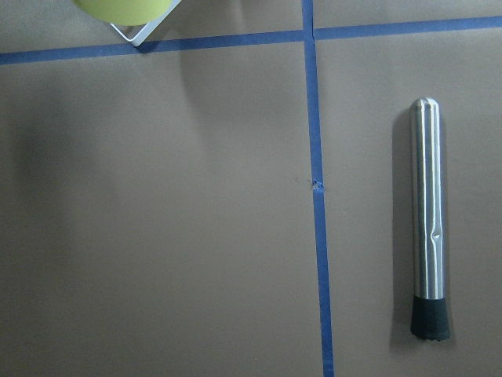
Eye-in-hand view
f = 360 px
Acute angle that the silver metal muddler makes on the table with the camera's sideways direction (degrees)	89
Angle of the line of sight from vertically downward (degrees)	3
